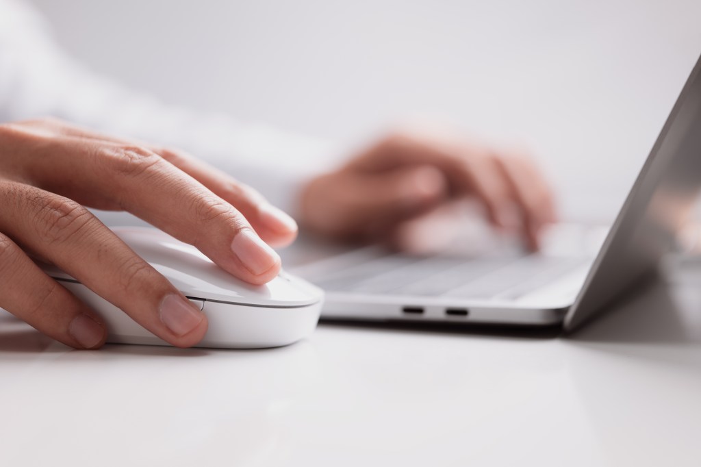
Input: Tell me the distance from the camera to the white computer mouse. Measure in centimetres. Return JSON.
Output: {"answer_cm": 27.7}
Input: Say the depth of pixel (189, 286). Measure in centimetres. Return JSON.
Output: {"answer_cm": 27.8}
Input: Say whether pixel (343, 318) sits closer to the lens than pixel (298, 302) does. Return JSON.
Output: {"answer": false}
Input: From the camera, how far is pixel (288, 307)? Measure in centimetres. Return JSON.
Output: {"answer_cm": 28.5}
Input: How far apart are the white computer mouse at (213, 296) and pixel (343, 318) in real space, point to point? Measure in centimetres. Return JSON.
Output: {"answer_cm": 7.1}
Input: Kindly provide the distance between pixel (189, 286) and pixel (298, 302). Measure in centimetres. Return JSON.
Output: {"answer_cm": 3.7}
